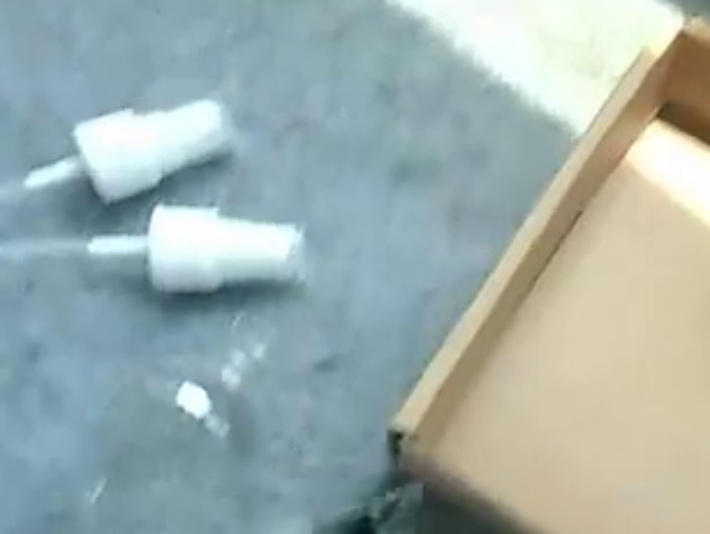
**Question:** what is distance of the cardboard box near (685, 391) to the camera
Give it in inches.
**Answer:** 11.3 in

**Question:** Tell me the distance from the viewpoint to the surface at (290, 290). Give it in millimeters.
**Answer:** 306 mm

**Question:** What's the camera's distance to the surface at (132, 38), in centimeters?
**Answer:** 34.4 cm

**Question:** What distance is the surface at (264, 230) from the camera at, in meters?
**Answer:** 0.297 m

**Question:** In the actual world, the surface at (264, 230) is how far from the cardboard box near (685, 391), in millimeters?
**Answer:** 127 mm

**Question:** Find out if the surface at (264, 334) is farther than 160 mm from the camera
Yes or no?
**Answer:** yes

